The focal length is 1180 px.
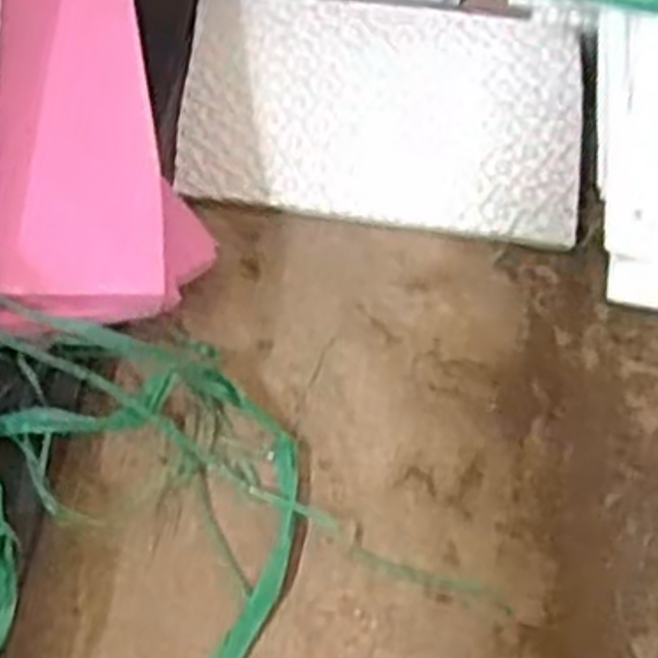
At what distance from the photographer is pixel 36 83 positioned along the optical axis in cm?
72.5

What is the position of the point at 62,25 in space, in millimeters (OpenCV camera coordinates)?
(-166, -187, 750)

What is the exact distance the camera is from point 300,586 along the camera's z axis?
667 millimetres

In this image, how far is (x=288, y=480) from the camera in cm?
69.3

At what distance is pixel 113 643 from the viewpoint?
64.4 cm

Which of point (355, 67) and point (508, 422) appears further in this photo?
point (355, 67)

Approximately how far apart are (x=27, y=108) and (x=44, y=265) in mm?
114

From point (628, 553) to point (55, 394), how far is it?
0.352 m

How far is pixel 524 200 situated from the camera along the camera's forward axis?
0.809 meters

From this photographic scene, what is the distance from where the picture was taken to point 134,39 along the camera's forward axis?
750 mm

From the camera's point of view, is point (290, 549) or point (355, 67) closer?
point (290, 549)

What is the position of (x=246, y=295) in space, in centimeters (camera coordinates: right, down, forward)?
(-5.4, -2.1, 76.5)

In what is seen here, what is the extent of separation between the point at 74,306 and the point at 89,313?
0.010m

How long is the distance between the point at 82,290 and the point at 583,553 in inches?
12.82

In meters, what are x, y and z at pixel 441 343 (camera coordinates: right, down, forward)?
(0.070, 0.010, 0.753)

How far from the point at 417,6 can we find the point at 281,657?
1.610 ft

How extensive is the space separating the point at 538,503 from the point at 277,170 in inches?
11.10

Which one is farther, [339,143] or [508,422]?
[339,143]

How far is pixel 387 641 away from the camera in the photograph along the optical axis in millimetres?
654

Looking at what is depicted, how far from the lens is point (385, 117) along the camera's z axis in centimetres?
83.4

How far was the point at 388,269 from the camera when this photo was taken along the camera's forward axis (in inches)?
30.81
